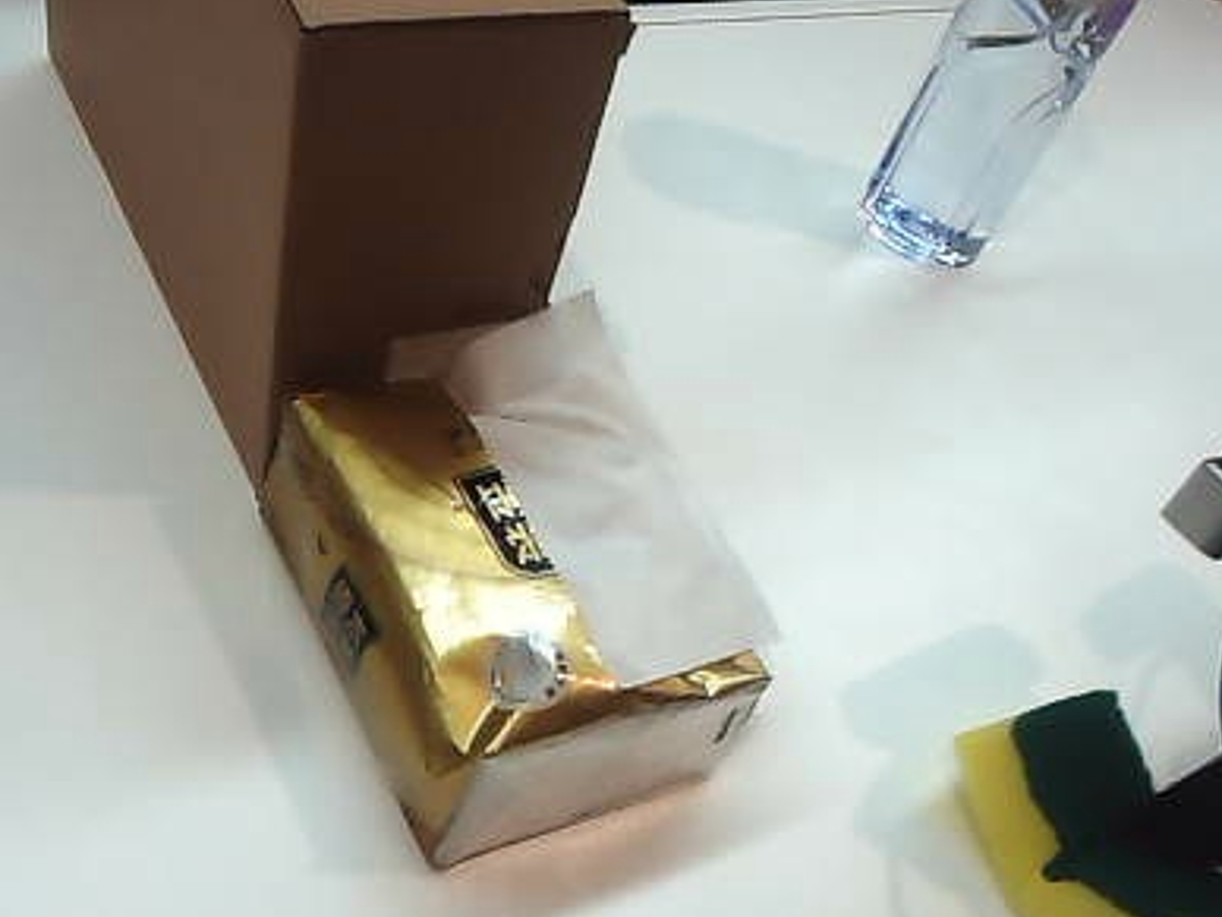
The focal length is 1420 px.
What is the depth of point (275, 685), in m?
0.426
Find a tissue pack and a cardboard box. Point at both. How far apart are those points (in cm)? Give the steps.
Tissue pack: pixel (508, 732), depth ~ 37.2 cm
Cardboard box: pixel (332, 55), depth ~ 34.1 cm
Offset in the image plane ~ 16.8 cm
Depth offset = 37.2 - 34.1 = 3.1 cm
Total distance = sqrt(offset in the image plane**2 + depth offset**2) = sqrt(16.8**2 + 3.1**2) = 17.1 cm
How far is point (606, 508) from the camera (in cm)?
42.3
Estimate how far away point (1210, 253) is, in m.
0.738
